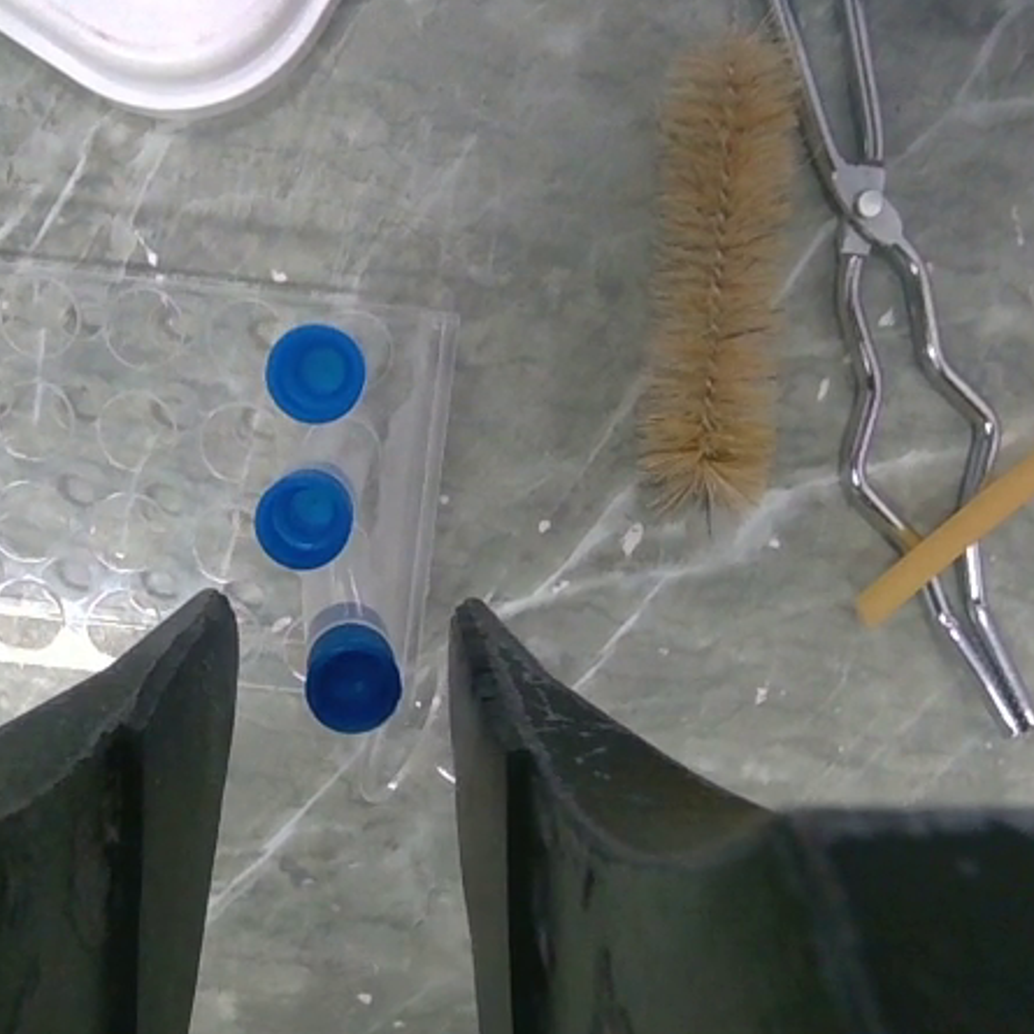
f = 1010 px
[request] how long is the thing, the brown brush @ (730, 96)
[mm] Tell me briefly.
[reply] That's around 96 mm.
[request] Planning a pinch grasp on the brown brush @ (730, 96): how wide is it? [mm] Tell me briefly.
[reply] About 24 mm.
